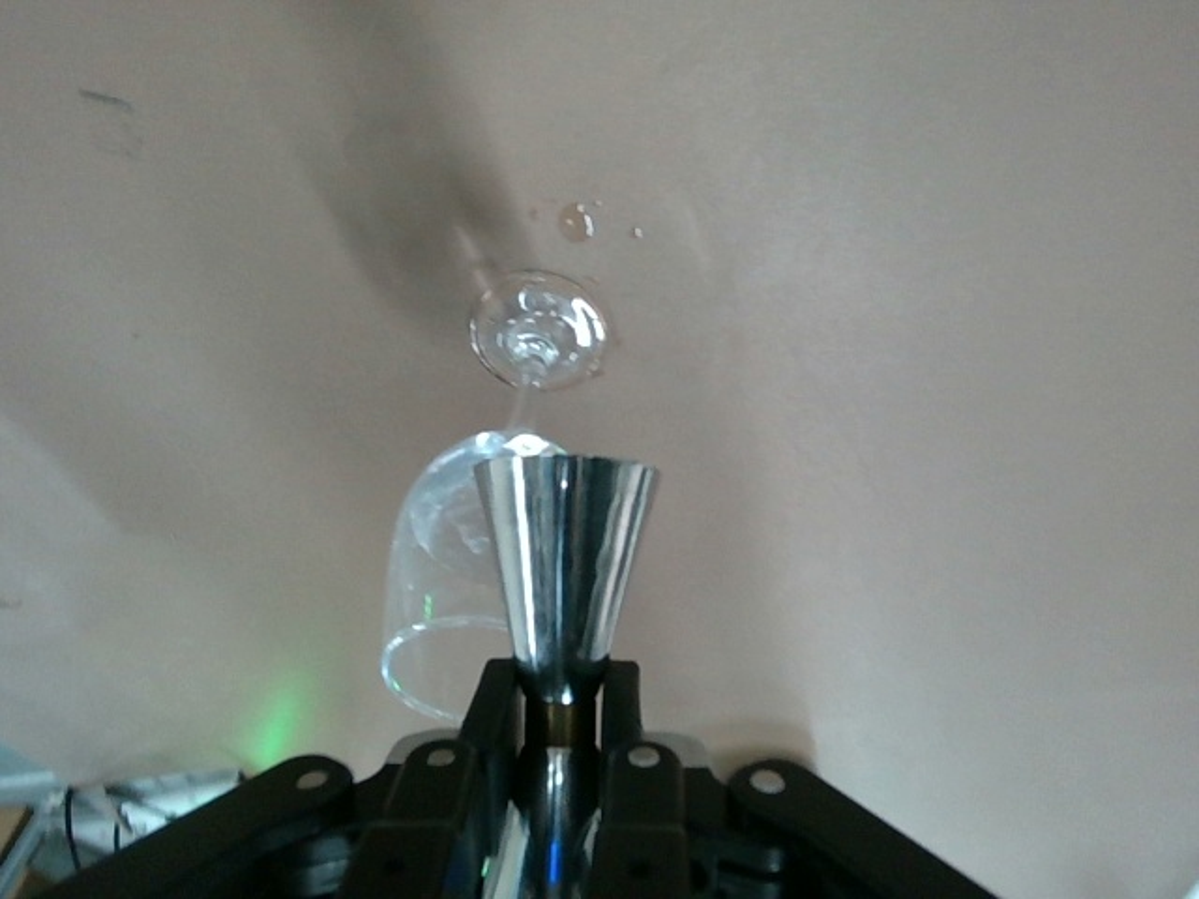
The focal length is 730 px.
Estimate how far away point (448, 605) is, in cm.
24.8
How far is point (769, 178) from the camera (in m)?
0.314
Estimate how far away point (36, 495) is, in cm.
45.5
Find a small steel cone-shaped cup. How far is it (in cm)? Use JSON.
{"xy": [564, 514], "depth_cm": 14.0}
